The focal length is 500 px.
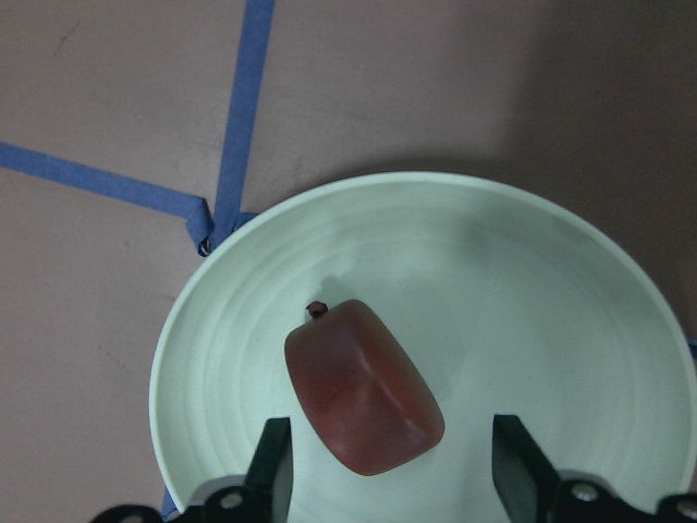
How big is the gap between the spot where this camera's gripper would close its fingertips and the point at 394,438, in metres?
0.006

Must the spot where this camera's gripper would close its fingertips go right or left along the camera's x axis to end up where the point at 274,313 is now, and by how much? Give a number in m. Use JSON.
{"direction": "left", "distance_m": 0.043}

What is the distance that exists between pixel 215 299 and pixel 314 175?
59 mm

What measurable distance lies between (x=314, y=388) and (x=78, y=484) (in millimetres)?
156

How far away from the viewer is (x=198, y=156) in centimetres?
19.2

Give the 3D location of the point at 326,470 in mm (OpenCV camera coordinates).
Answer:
(-12, 91, 219)

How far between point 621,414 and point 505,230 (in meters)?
0.086

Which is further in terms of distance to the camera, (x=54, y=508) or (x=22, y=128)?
(x=54, y=508)

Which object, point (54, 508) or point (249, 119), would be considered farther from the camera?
point (54, 508)

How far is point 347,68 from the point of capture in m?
0.177

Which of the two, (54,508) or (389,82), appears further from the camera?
(54,508)

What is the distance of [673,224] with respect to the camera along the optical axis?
0.181 metres

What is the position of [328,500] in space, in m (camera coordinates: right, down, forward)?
(-0.011, 0.106, 0.222)

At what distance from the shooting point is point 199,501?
198mm

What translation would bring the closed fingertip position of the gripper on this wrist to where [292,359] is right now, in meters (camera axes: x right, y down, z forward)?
(-0.033, -0.024, 0.014)

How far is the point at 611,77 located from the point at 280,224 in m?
0.123

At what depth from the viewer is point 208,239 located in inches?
7.89

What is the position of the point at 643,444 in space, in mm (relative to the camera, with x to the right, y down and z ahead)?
(108, 69, 188)

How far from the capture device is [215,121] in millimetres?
187

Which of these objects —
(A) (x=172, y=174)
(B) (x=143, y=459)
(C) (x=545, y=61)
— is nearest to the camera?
(C) (x=545, y=61)

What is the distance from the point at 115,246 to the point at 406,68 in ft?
0.440

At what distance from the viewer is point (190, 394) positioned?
7.94 inches

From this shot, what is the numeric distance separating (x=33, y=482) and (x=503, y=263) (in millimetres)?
244

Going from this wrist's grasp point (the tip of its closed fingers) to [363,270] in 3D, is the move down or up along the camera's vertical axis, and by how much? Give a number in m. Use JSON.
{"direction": "up", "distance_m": 0.055}

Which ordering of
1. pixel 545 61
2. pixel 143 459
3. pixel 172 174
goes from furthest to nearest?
pixel 143 459 → pixel 172 174 → pixel 545 61

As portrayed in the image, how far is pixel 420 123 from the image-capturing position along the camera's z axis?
0.180 m

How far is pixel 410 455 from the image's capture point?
6.79 inches
